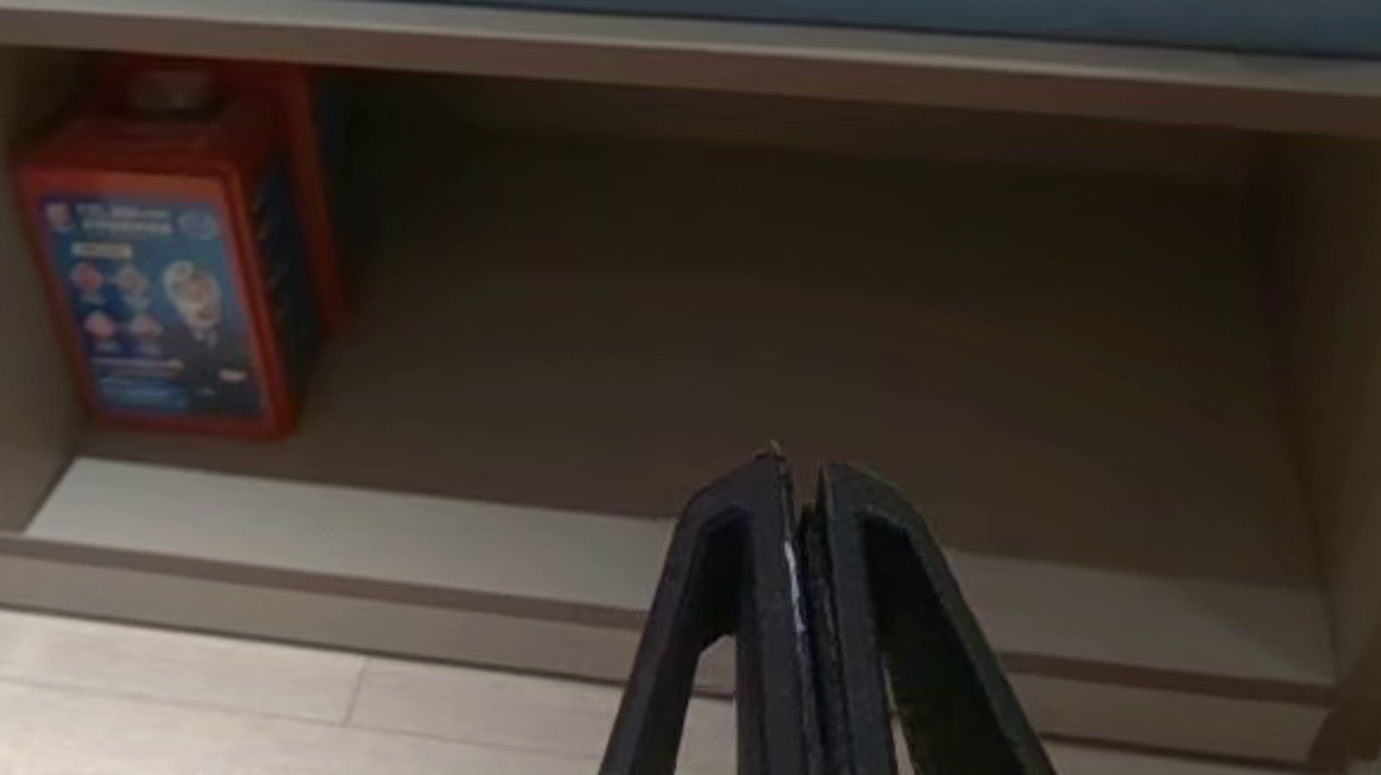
Compared with panning left, does panning the camera right carry less or more chance of the red box located at column 159, row 199 blocking the middle of the view?
Answer: less
Poking the red box located at column 159, row 199 so it moves toward the image's vertical centre line: right or left side?
Answer: left
